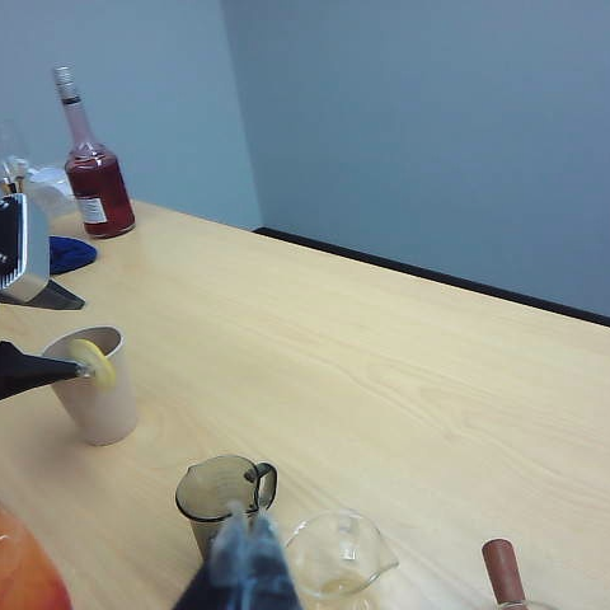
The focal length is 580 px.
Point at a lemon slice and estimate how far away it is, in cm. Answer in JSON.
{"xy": [85, 352], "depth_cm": 50.7}
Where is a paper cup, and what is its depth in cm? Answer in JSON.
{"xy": [104, 413], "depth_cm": 52.9}
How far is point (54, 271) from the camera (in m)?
0.927
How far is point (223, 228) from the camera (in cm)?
100.5
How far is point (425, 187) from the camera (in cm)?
177.3
